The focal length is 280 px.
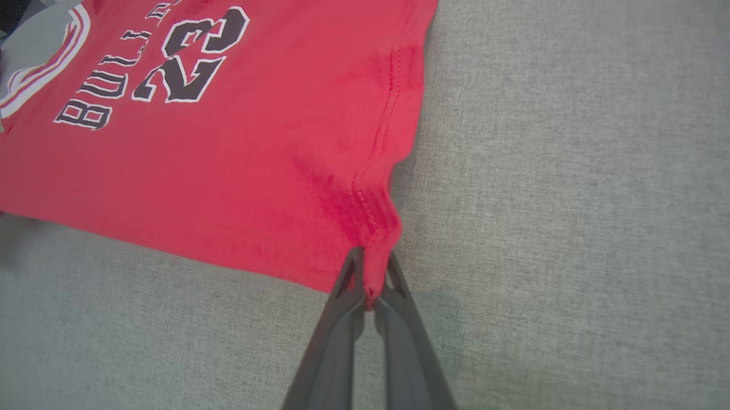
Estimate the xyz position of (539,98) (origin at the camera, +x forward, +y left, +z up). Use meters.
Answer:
(0.138, -0.089, 0.065)

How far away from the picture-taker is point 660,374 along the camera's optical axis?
0.102 metres

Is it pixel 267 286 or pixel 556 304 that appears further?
pixel 267 286

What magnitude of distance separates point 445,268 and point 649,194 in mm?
94

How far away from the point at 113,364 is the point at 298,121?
0.602 ft

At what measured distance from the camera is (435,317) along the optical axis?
0.125 meters

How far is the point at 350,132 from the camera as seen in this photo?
0.469 feet

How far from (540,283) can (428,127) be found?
3.57 inches

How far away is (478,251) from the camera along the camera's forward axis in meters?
0.126

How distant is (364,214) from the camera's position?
126 millimetres

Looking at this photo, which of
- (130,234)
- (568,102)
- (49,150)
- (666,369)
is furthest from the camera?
(49,150)

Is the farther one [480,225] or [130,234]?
[130,234]

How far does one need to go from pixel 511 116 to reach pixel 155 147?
0.210 m

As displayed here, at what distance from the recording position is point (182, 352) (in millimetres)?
155

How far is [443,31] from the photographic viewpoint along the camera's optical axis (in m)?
0.162

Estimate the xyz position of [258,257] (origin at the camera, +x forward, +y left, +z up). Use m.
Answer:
(0.149, 0.055, -0.015)

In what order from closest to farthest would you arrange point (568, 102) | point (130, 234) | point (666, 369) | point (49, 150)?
point (666, 369), point (568, 102), point (130, 234), point (49, 150)

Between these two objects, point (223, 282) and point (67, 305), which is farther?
point (67, 305)

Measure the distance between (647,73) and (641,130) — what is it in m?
0.034

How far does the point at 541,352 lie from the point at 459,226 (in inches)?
2.41

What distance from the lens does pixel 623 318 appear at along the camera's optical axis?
10.8 cm

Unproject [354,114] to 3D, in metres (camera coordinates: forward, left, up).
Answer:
(0.147, 0.004, 0.060)

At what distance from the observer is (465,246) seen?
0.419 ft
